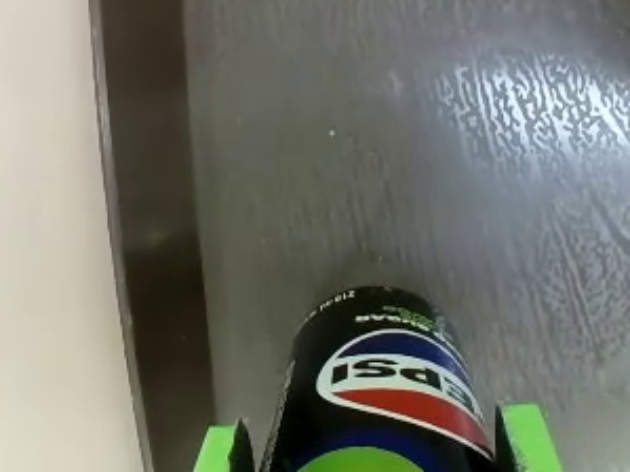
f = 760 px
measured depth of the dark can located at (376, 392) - 5.4 inches
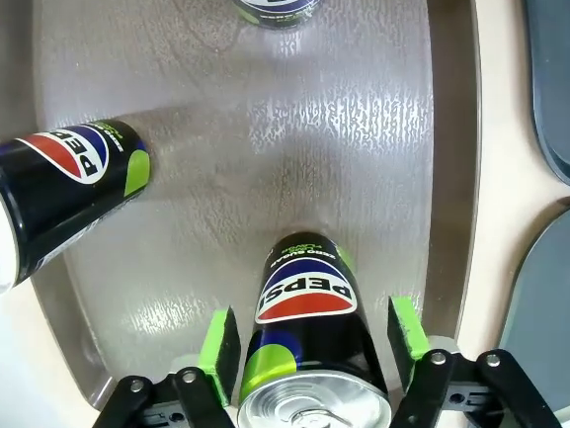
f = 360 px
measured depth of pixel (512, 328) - 9.1 inches
